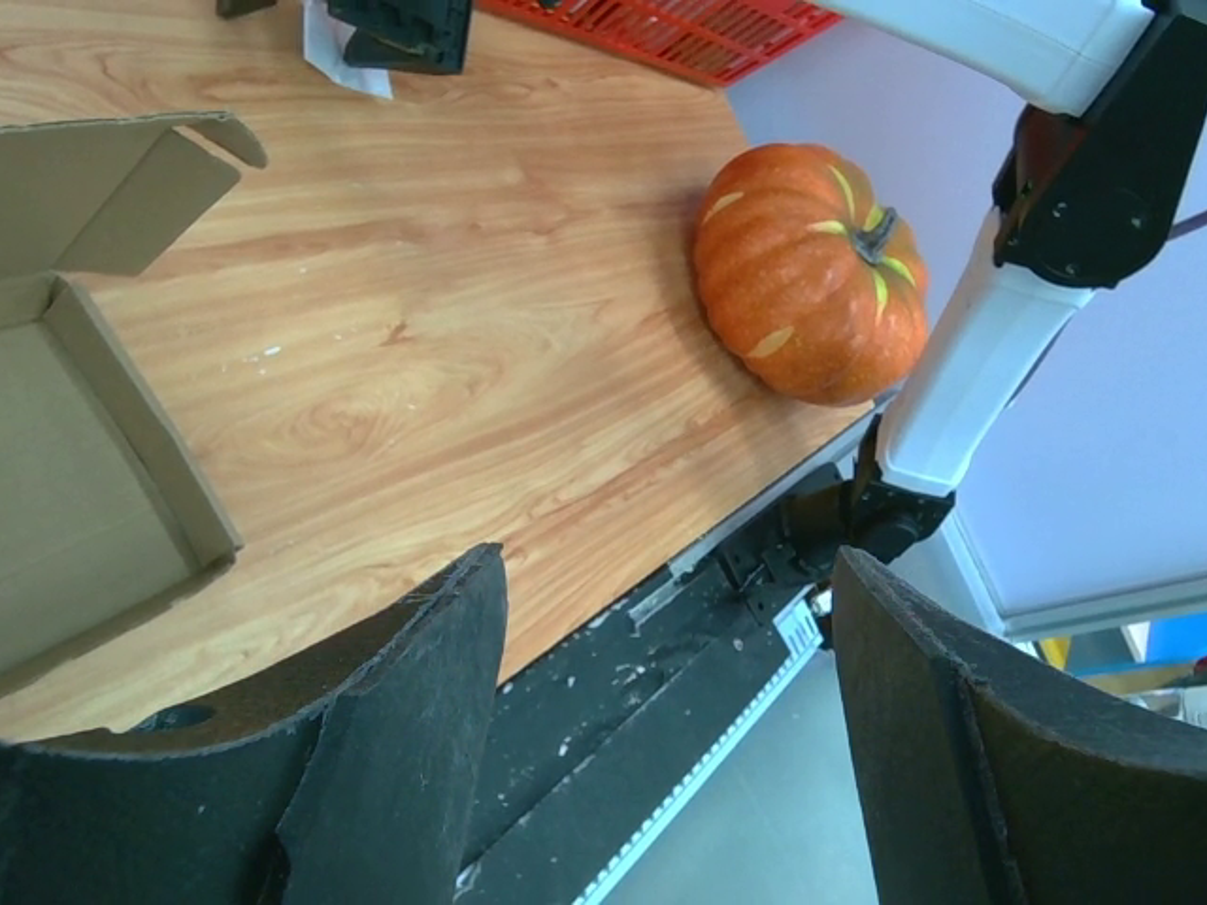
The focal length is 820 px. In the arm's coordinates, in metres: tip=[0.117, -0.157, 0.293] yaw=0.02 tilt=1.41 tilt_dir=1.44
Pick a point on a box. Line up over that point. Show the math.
Box: pixel (46, 526)
Where the gripper would land: (196, 725)
Offset right in the picture ≈ -0.074 m
Offset up in the picture ≈ 0.068 m
Picture right, in the arm's axes = (cos(yaw), sin(yaw)) = (cos(0.02), sin(0.02)) = (1.000, 0.020)
Picture up, in the arm's axes = (-sin(yaw), cos(yaw)) = (-0.020, 1.000)
Move = offset right × picture right + offset up × picture up = -0.074 × (1.000, 0.020) + 0.068 × (-0.020, 1.000) = (-0.075, 0.067) m
New position = tip + move = (0.117, -0.157) + (-0.075, 0.067) = (0.042, -0.090) m
Distance to move = √((-0.075)² + 0.067²) = 0.101 m
Already lined up (within 0.02 m)? 0.101 ≥ 0.02, so no
